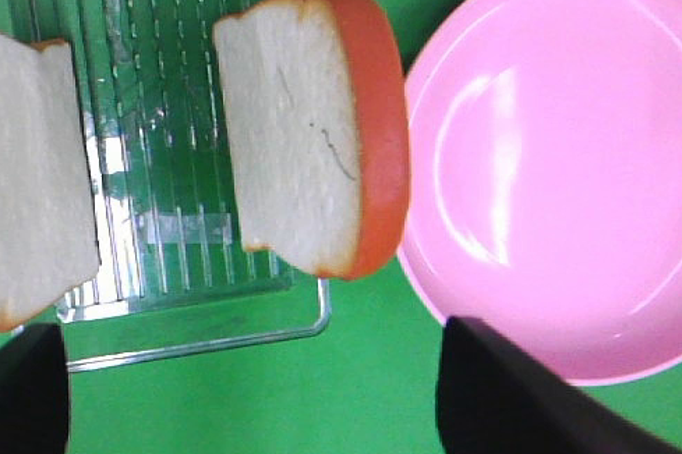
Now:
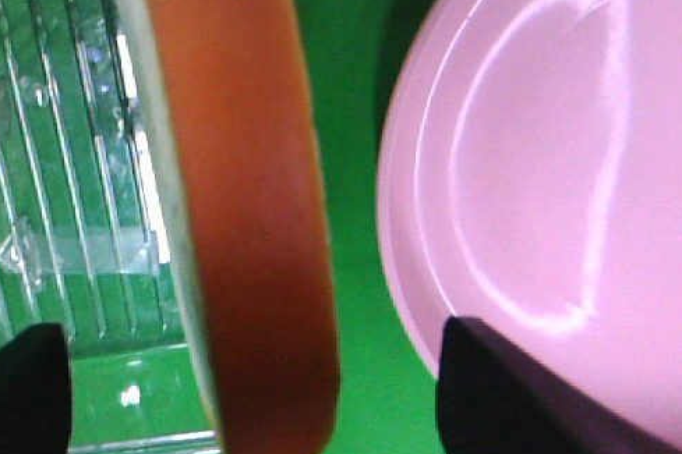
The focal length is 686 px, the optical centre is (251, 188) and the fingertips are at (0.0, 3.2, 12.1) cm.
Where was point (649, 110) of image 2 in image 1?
[531, 140]
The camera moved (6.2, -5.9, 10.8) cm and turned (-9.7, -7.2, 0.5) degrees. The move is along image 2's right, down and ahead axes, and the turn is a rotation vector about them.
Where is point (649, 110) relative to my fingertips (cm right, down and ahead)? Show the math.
Same point in image 1: (531, 140)
Lens distortion: small
With the camera's turn undone = (531, 140) rotated by (9.7, 7.2, -0.5) degrees = (647, 10)
Shift in y = 10 − 110 = -100 px
Pixels from centre = 10 − 188 = -178 px
Depth = (focal length × move down − pixels from centre × move ahead) ÷ shift = (686 × (-5.9) − (-178) × 10.8) ÷ (-100) = (-4047.4 − (-1922.4)) ÷ (-100) = -2125 ÷ (-100) = 21.2 cm
Right of the camera ≈ 12.1 cm
Down from the camera ≈ -2.4 cm
Offset = (right, down, depth) − fingertips = (12.1, -2.4, 21.2) − (0.0, 3.2, 12.1) = (12.1, -5.6, 9.1) cm
Between the fingers? no
